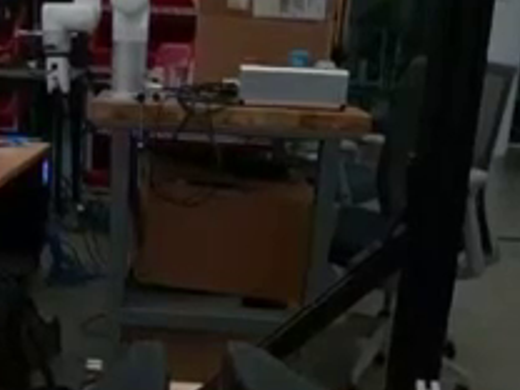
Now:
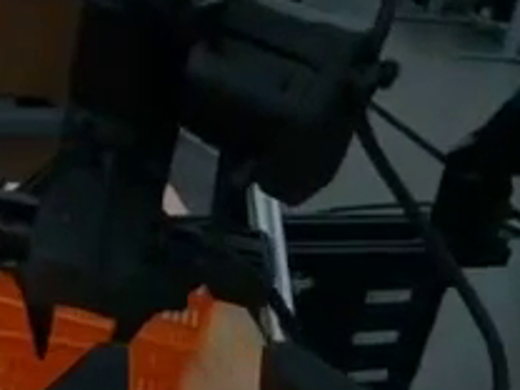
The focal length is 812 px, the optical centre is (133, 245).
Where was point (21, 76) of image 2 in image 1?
[250, 277]
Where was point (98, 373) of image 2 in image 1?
on the gripper
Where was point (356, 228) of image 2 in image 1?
out of view
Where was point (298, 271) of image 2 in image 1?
out of view
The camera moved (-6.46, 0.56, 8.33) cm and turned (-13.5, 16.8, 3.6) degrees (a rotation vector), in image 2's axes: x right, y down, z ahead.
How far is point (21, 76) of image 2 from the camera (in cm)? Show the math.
Same point in image 1: (250, 277)
Lens distortion: small
Corrected for the turn = (250, 277) rotated by (13.5, -16.8, -3.6) degrees = (5, 82)
Disparity in x = 5 - 21 = -16 px
Pixels from centre = 5 - 133 = -128 px
Depth = (focal length · move right - pixels from centre · move ahead) / disparity = (812 · (-6.46) - (-128) · 8.33) / (-16) = (-5245.52 - (-1066.24)) / (-16) = -4179.28 / (-16) = 261.2 cm
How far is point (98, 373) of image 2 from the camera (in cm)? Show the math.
Same point in image 1: it moves with the camera, so can't triangulate
Depth ≈ 9.4 cm
